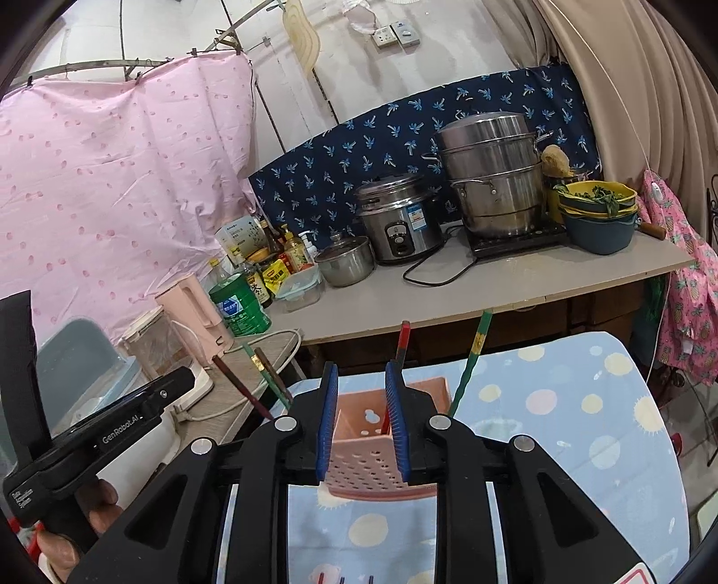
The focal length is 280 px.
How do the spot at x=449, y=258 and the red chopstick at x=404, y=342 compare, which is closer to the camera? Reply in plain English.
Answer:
The nearer one is the red chopstick at x=404, y=342.
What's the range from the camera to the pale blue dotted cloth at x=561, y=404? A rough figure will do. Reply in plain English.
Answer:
The camera is 29 cm from the pale blue dotted cloth at x=561, y=404.
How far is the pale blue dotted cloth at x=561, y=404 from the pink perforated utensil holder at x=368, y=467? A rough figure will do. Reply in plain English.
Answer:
It's about 27 cm.
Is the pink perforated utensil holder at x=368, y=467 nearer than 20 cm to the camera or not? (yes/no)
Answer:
No.
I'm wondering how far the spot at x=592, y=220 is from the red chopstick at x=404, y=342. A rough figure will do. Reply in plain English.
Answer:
approx 57 cm
